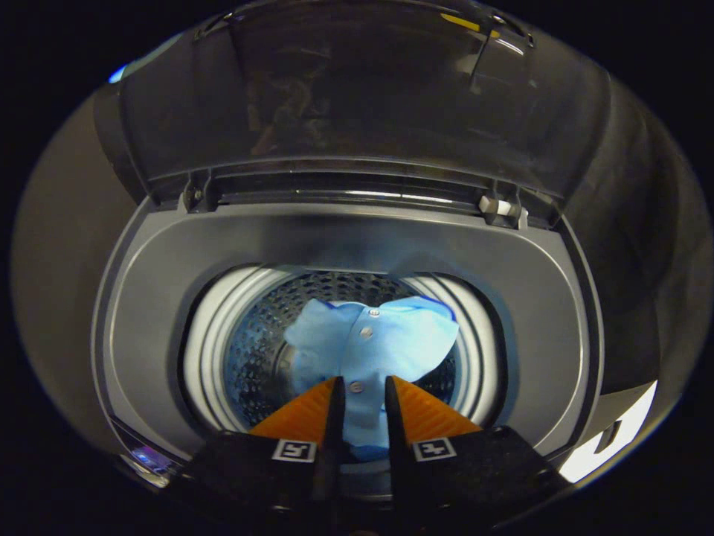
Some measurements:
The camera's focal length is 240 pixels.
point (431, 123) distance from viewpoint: 0.112 m
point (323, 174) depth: 0.147 m
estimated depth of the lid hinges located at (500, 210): 0.134 m
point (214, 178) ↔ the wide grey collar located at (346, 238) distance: 0.114 m
